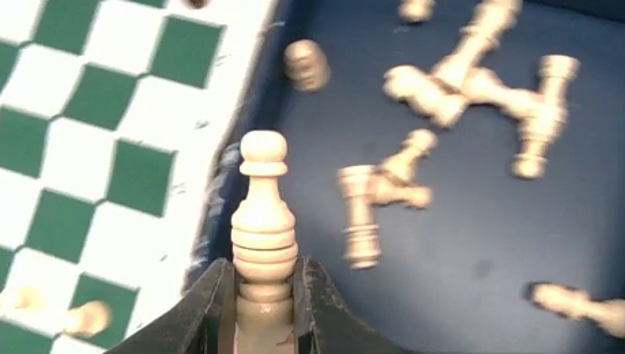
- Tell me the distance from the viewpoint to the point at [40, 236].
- 31.2 centimeters
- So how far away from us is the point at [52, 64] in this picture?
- 32.6 centimeters
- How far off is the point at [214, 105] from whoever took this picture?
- 31.1 centimeters
